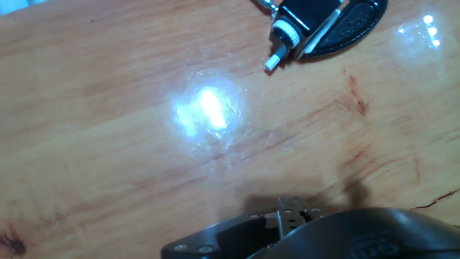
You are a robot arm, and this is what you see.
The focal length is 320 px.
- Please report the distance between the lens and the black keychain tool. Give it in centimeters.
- 32.2 cm
